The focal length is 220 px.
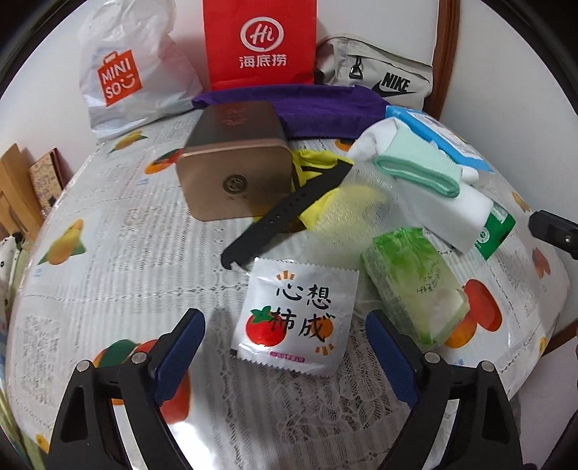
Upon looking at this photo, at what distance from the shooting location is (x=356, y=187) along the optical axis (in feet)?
0.47

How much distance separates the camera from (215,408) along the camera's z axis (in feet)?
0.31

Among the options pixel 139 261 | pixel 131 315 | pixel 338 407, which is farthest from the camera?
pixel 139 261

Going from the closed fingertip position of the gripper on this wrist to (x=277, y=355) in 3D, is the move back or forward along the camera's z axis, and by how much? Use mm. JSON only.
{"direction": "back", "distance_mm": 22}

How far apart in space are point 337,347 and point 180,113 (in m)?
0.48

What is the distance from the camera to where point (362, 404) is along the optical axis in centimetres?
9.6

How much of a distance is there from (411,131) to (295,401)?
221 millimetres

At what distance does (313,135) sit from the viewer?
0.835 ft

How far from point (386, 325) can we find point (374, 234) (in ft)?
0.26

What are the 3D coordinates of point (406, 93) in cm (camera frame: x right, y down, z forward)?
(30.7, -40.2, 39.4)

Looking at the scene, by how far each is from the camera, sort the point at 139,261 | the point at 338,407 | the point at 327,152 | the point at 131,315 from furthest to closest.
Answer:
the point at 327,152 → the point at 139,261 → the point at 131,315 → the point at 338,407

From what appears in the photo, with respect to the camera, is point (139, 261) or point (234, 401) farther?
point (139, 261)

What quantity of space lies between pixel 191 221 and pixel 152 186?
84 mm

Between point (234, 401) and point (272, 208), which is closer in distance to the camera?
point (234, 401)

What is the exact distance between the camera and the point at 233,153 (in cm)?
13.2

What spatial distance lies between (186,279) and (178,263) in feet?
0.05

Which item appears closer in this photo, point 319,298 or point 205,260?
point 319,298

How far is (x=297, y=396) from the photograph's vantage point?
10.1 centimetres

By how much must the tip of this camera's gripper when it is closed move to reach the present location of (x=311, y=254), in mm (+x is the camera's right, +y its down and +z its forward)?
(18, -32, 20)

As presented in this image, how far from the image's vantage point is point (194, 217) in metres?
0.17

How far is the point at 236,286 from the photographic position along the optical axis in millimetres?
139

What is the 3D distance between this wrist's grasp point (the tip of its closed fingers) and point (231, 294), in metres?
0.04

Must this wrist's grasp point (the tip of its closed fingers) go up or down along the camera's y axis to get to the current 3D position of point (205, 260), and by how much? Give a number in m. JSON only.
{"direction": "up", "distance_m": 0.029}

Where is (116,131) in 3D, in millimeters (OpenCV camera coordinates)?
(-347, -246, 305)

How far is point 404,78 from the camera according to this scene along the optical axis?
36.6 cm

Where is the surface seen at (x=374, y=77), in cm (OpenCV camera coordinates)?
(20.7, -40.4, 36.6)

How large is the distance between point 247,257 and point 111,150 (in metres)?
0.37
